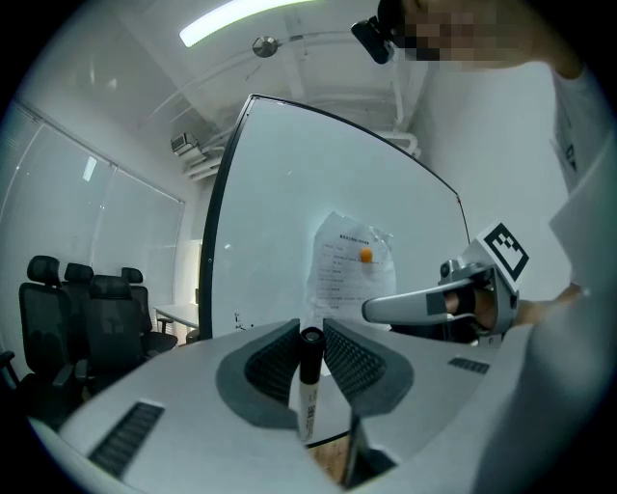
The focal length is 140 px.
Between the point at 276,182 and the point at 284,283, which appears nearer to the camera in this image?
the point at 284,283

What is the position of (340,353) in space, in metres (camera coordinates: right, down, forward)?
(0.020, 0.069, 0.082)

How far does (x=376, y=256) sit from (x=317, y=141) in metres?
0.31

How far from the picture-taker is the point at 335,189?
29.7cm

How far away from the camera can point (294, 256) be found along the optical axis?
240 millimetres

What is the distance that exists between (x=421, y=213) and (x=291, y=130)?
466 millimetres

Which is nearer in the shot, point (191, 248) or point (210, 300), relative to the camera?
point (210, 300)

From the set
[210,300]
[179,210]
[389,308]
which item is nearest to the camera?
[389,308]

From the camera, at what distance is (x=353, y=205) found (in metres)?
0.30

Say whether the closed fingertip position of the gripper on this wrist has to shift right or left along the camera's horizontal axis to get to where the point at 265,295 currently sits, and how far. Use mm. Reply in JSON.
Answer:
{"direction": "left", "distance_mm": 76}

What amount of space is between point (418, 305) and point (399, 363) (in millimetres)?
82

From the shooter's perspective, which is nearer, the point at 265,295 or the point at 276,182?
the point at 265,295

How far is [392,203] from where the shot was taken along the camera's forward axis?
359mm

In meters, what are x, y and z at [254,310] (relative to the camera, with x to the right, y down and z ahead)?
(-0.084, 0.095, 0.204)

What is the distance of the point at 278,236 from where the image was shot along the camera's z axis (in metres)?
0.24

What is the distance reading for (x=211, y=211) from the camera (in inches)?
8.09

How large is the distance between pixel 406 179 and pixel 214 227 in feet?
1.85

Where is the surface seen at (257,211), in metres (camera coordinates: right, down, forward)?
(-0.087, -0.061, 0.233)

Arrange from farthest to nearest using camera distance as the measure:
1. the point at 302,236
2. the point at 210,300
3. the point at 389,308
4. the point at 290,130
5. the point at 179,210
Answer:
the point at 179,210 > the point at 290,130 > the point at 302,236 > the point at 210,300 > the point at 389,308

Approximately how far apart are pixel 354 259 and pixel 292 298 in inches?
5.55

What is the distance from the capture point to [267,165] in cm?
25.5

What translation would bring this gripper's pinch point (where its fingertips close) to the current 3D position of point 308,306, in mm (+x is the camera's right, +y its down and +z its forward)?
(-10, 44, 121)

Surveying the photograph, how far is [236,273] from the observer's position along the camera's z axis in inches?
8.10

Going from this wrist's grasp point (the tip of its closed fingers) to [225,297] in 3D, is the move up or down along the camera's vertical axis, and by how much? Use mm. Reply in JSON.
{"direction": "down", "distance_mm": 21}

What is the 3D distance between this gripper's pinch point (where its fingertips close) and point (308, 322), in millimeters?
137

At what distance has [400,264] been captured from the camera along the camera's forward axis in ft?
1.06

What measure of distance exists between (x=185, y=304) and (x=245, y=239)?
2.52m
